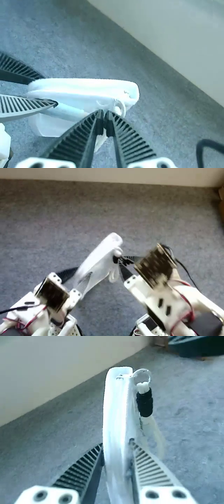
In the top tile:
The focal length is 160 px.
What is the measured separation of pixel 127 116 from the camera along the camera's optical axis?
0.402m

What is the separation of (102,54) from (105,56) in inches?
0.48

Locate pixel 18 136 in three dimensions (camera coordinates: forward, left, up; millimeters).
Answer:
(316, 197, -104)

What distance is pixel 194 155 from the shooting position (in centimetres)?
39.2

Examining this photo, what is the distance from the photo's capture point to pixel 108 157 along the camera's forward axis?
336 mm

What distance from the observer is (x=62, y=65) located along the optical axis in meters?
0.442

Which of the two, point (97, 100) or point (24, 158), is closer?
point (97, 100)

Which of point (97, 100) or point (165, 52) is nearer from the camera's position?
point (97, 100)

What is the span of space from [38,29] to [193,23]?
1.567 feet

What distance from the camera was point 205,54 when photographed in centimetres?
49.9

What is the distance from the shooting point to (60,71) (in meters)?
0.430

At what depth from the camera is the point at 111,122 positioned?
117 mm

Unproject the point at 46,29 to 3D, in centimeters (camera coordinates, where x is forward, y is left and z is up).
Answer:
(51.0, 22.7, 17.4)

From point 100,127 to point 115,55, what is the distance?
0.430 meters

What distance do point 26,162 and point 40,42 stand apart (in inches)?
18.62

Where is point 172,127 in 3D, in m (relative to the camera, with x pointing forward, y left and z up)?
(0.421, -0.147, -0.116)

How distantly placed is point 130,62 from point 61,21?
11.08 inches

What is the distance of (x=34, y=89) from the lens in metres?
0.175

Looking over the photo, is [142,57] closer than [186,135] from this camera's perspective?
No

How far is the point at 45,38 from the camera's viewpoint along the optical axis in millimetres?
485

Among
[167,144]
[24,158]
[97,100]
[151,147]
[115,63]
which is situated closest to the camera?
[151,147]

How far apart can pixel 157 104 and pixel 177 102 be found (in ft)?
0.235

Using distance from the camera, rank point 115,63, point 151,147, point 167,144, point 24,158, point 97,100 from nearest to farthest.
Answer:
point 151,147
point 97,100
point 24,158
point 167,144
point 115,63
